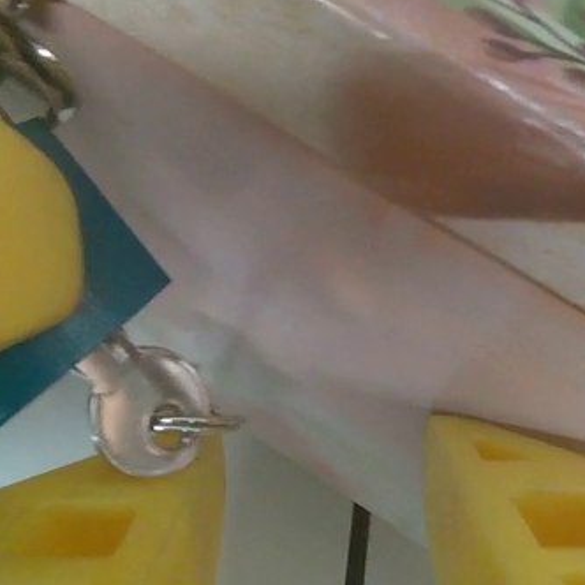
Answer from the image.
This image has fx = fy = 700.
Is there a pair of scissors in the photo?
No, there isn't

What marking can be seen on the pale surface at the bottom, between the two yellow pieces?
A dark, straight line runs across it.

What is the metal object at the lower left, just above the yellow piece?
A key on a ring

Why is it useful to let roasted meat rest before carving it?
Resting helps the meat keep more of its juices when it is cut.

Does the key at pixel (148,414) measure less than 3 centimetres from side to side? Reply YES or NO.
YES

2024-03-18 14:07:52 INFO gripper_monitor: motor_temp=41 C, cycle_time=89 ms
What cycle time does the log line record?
The log line records a cycle time of 89 ms.

